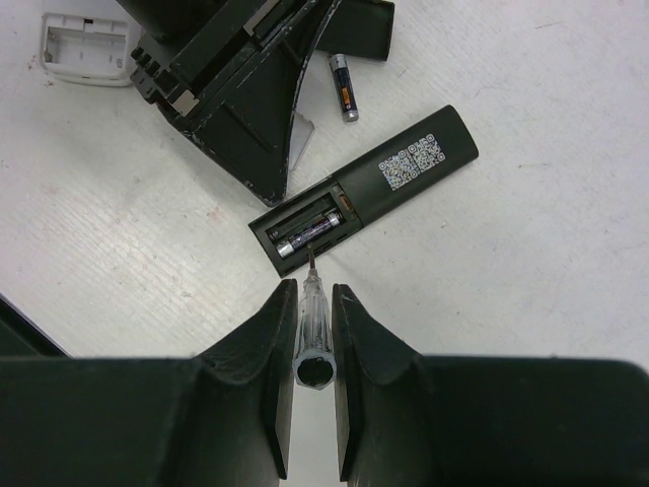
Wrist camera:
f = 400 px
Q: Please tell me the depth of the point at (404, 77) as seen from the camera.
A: Approx. 26.5 centimeters.
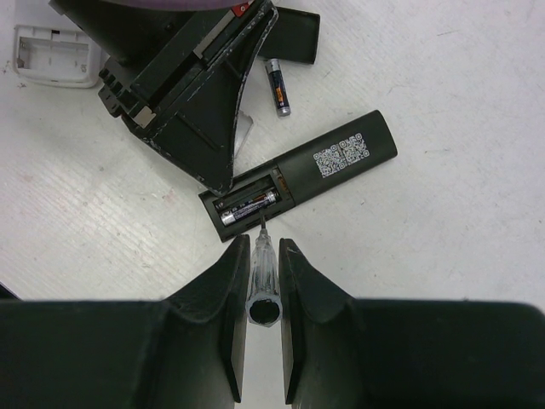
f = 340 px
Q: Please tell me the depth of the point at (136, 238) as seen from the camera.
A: Approx. 24.6 centimeters.
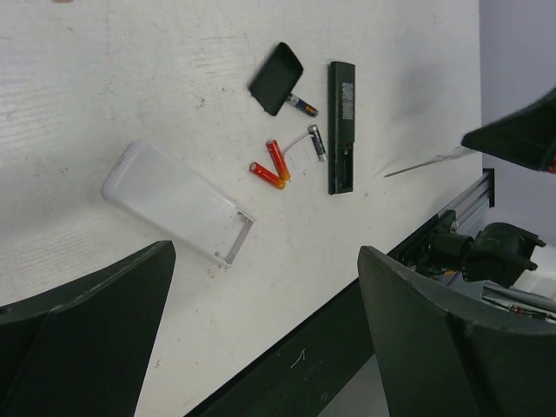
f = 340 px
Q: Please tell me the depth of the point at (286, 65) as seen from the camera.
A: Approx. 34.0 centimeters.
